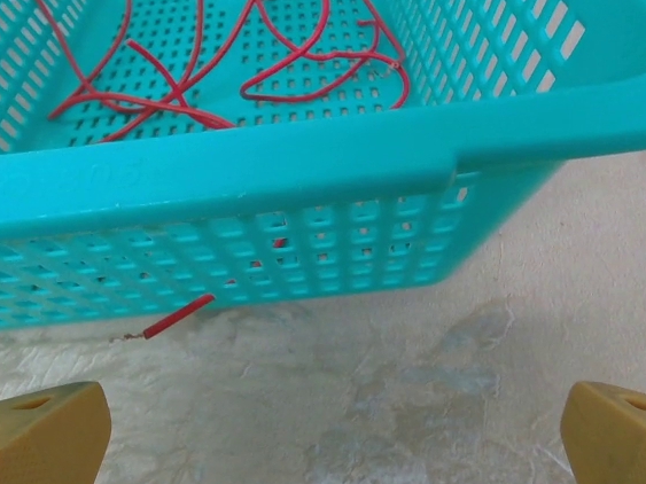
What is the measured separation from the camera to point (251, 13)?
1.000 feet

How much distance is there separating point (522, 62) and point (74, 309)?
0.542ft

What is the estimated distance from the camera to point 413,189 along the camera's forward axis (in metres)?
0.071

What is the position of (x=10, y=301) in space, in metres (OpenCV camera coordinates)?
(-0.097, 0.018, 0.140)

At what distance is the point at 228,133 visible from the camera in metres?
0.071

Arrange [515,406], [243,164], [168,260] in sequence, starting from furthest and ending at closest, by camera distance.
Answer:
[515,406] → [168,260] → [243,164]

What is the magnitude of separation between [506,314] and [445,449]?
5.4 cm

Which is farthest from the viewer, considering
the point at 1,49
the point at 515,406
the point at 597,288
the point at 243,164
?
the point at 1,49

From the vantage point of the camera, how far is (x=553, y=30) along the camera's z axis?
0.129 metres

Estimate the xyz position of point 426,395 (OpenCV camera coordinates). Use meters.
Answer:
(0.034, 0.051, 0.150)

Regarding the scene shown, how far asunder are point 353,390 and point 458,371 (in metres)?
0.036

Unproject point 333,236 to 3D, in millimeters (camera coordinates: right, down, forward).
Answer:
(3, -1, 117)

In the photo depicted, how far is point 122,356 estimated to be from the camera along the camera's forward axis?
6.56 inches

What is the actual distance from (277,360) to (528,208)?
0.124m

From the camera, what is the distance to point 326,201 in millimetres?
72

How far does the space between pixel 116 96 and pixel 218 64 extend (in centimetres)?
6.2

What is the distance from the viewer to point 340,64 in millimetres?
259

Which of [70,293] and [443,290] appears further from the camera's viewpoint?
[443,290]

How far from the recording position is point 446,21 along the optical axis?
0.193 metres

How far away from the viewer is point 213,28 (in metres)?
0.300

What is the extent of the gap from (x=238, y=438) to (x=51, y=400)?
75 mm

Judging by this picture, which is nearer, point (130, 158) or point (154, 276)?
point (130, 158)

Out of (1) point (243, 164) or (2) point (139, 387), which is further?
(2) point (139, 387)
